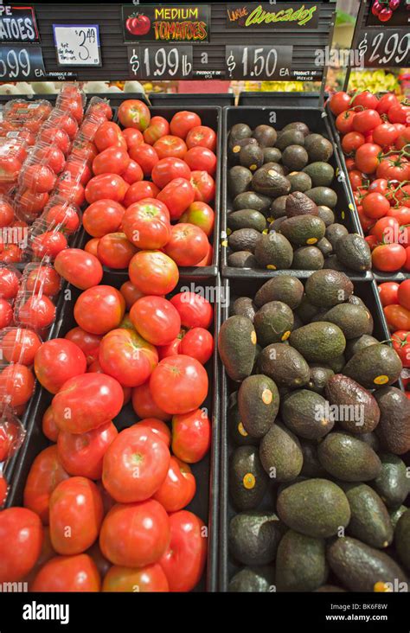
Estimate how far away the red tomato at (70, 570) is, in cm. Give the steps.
Edge pixels: (32, 583), (100, 583)
True size ≈ 7.6 cm
Apparent size = 100 - 32 = 68 px
Focal length ≈ 390 px
Depth = focal length × true size / apparent size = 390 × 7.6 / 68 = 43.6 cm
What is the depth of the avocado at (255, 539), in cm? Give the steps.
Edge pixels: (228, 533), (282, 533)
True size ≈ 6.6 cm
Apparent size = 282 - 228 = 54 px
Depth = focal length × true size / apparent size = 390 × 6.6 / 54 = 47.7 cm
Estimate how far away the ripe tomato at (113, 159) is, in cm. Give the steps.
Edge pixels: (92, 161), (129, 161)
True size ≈ 8.1 cm
Apparent size = 129 - 92 = 37 px
Depth = focal length × true size / apparent size = 390 × 8.1 / 37 = 85.4 cm
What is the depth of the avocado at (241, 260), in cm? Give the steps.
Edge pixels: (227, 261), (255, 261)
True size ≈ 5.3 cm
Apparent size = 255 - 227 = 28 px
Depth = focal length × true size / apparent size = 390 × 5.3 / 28 = 73.8 cm
